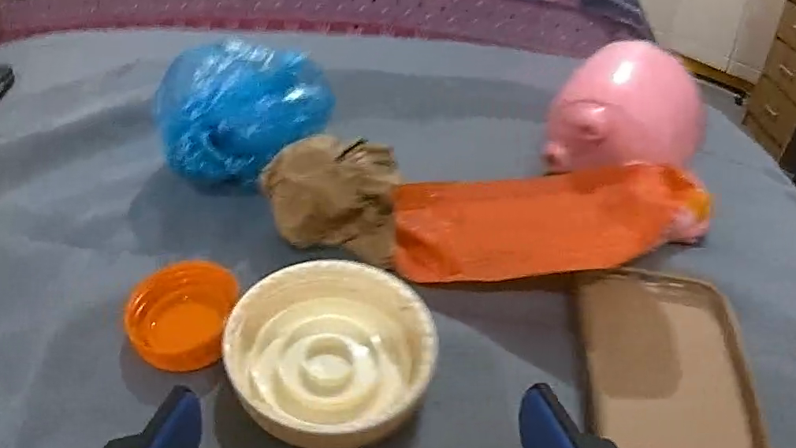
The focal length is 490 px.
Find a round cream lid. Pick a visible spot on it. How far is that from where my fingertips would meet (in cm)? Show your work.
Where the fingertips would meet: pixel (361, 390), depth ≈ 12.9 cm
Round cream lid: pixel (329, 363), depth ≈ 13.8 cm
Forward = object depth - fingertip depth = 13.8 - 12.9 = 0.9 cm
Right of the fingertips ≈ -0.9 cm
Down from the fingertips ≈ -0.6 cm
Straight-line distance = √(forward² + right² + down²) = √(0.9² + (-0.9)² + (-0.6)²) = 1.4 cm
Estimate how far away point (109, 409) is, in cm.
13.1
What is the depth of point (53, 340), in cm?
14.7
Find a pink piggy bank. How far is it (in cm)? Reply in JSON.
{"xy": [633, 110], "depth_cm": 17.7}
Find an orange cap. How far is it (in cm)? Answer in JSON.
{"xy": [180, 315], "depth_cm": 15.2}
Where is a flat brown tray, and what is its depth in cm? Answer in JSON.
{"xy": [672, 371], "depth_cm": 14.5}
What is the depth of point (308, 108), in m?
0.190
